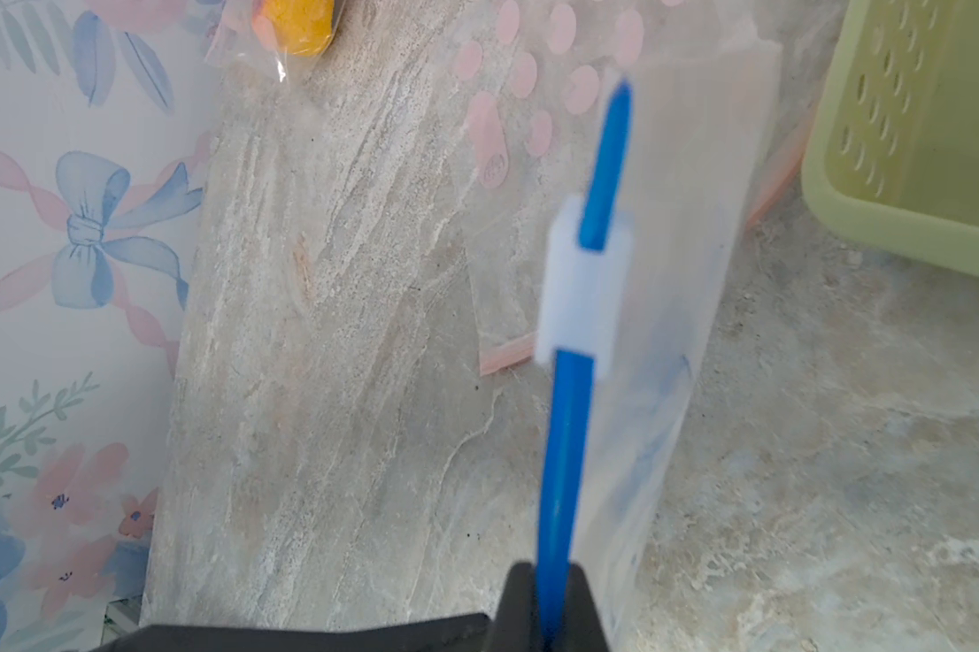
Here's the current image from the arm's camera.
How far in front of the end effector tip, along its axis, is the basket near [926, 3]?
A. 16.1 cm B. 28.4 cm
A
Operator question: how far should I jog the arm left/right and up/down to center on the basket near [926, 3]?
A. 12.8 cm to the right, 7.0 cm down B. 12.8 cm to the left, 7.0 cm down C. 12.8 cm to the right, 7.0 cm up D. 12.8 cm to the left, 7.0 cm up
C
